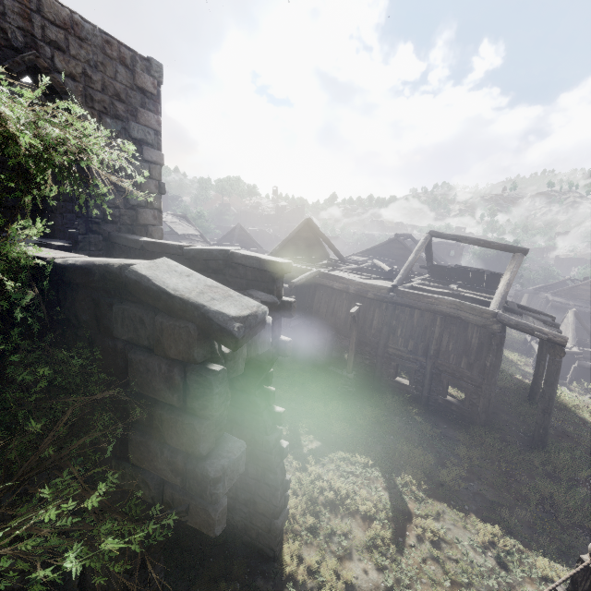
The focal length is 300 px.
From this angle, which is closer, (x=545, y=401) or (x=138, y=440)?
(x=138, y=440)

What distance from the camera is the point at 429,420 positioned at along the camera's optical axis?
13648 millimetres

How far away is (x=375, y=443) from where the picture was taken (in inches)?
464

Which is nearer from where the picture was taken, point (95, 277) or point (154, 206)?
point (95, 277)

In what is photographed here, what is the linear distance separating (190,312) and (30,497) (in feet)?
17.6

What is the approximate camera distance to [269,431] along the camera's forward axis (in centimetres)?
640

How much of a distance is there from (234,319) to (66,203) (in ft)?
35.8

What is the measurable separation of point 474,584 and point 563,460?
7098 millimetres

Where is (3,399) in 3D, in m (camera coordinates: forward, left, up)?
(2.20, 2.18, -0.77)

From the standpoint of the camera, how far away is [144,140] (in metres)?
7.81

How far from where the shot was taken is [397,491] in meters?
9.63

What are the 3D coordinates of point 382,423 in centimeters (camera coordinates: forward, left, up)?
(1313, -388, -568)

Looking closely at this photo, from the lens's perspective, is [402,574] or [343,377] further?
[343,377]

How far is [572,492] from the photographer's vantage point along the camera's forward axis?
9.87 m

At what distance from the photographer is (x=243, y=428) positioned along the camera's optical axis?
664 cm

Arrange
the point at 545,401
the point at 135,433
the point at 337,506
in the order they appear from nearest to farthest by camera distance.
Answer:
the point at 135,433 → the point at 337,506 → the point at 545,401

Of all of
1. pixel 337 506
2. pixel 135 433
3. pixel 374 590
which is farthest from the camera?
pixel 337 506

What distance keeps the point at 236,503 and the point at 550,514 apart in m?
9.85

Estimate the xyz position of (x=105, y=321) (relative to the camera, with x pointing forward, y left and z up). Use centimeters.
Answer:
(292, 188, -26)

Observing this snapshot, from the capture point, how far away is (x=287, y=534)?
25.6 feet

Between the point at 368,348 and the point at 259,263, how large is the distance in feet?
39.3

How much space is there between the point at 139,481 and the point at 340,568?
677cm

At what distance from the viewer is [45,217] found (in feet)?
34.6
